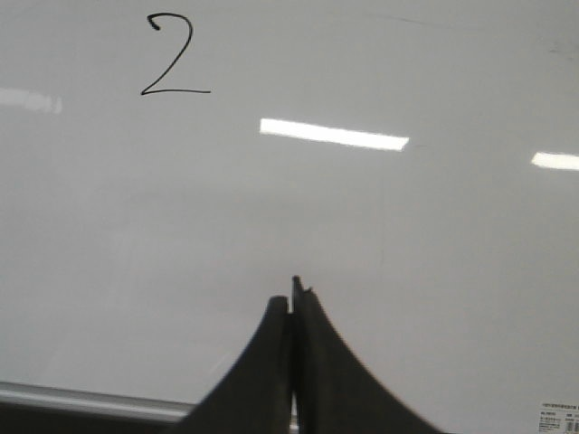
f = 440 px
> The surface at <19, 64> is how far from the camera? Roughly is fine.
Maybe 15 inches.
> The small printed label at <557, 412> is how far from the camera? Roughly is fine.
Maybe 15 inches.
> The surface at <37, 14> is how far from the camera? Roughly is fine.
Maybe 15 inches.
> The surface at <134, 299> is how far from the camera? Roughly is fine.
Maybe 15 inches.
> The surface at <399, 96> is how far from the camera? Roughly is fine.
Maybe 14 inches.
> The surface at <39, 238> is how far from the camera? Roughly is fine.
Maybe 15 inches.
